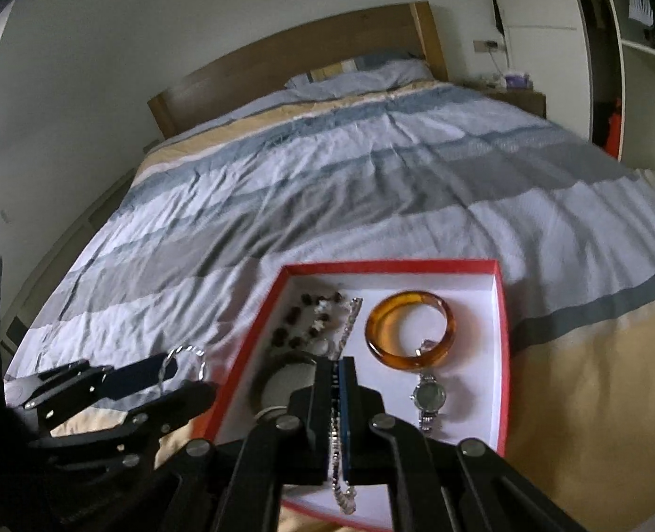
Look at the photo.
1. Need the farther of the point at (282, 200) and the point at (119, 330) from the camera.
The point at (282, 200)
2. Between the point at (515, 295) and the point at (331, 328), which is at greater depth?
The point at (331, 328)
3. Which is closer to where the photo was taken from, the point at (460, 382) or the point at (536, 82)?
The point at (460, 382)
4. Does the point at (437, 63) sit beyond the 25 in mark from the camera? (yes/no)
Yes
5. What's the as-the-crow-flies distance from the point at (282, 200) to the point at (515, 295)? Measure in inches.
15 in
